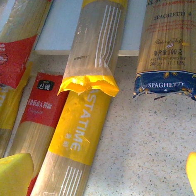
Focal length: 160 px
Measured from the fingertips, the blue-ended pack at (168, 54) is 157 mm away.
